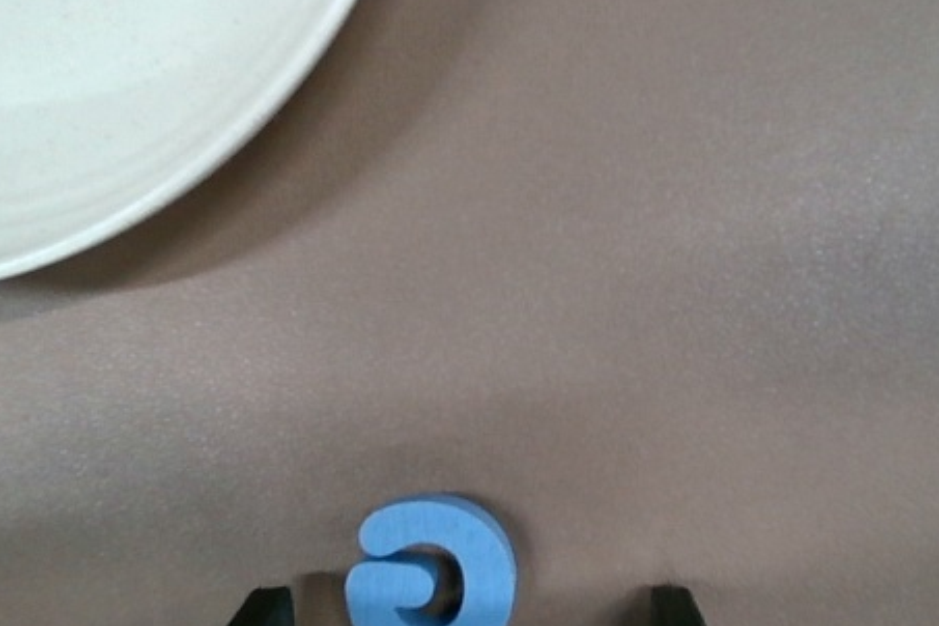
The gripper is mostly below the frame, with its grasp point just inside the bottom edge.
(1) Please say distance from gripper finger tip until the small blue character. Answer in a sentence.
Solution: From the end effector fingertips to the small blue character it is 2.4 centimetres.
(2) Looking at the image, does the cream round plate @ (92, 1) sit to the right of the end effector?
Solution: no
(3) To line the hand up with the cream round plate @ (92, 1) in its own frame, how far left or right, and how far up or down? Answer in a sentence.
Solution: To center the cream round plate @ (92, 1) on the tool axis, the gripper moves 7.6 centimetres left and 12.5 centimetres up.
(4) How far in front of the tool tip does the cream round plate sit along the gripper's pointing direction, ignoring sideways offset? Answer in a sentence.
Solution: The forward offset of the cream round plate from the gripper's fingertips along the gripper's pointing direction is 1.2 centimetres.
